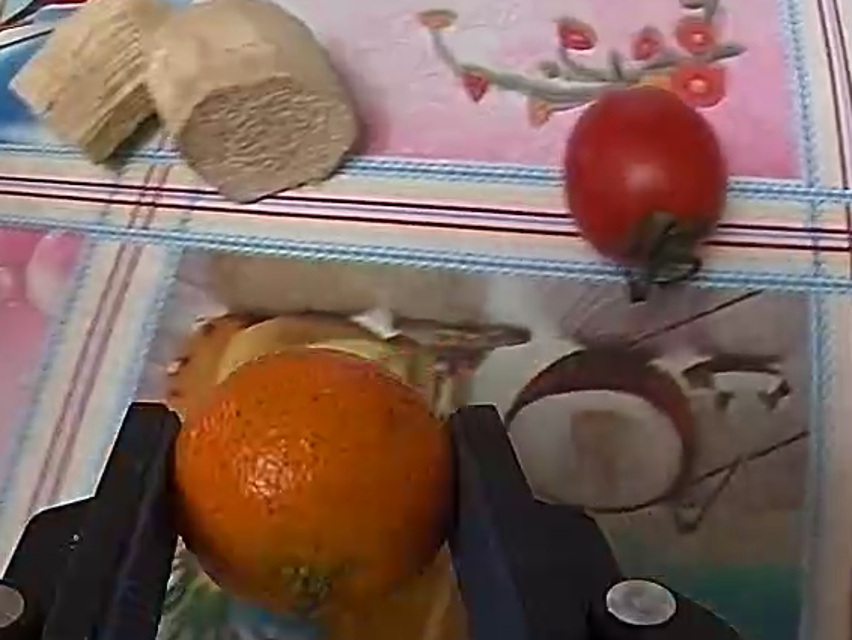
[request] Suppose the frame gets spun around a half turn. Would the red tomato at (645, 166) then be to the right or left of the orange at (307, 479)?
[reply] Left
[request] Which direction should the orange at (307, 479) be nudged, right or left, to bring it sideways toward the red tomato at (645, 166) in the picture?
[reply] Right
